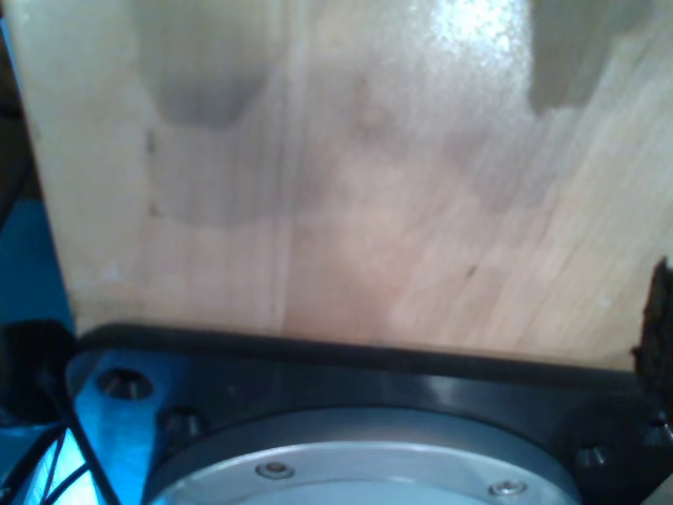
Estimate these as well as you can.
Checking pixel x=633, y=223 against the black mount at x=368, y=380, the one with less depth is pixel x=633, y=223.
The range from the camera to pixel x=444, y=289 is 12.8 cm.
A straight line from the black mount at x=368, y=380 to pixel x=627, y=297 would be 5.5 cm long.
Of pixel x=251, y=174 and pixel x=319, y=433, the camera is closer to pixel x=251, y=174.
